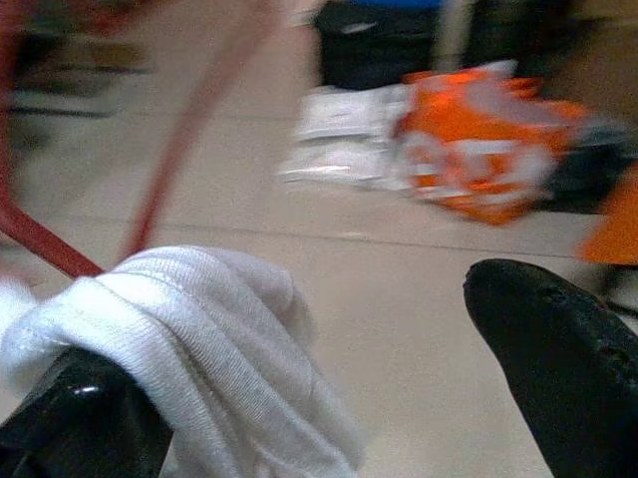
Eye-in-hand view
The surface at (524, 90) and the surface at (576, 114) sit about 12.3 centimeters from each other.
The estimated depth of the surface at (576, 114) from the camera is 80.8 centimeters.
The surface at (532, 99) and the surface at (427, 201) sit about 32.9 centimeters from each other.
Between the surface at (614, 358) and the surface at (595, 170), the one more in the foreground is the surface at (614, 358).
The depth of the surface at (532, 99) is 86.0 centimeters.
Of the surface at (524, 90) and the surface at (129, 431), the one with the larger depth is the surface at (524, 90).
The distance between the lens and the surface at (427, 201) is 105.7 centimeters.
The 3D distance between the surface at (595, 170) and the surface at (129, 431) comes to 113.9 centimeters.
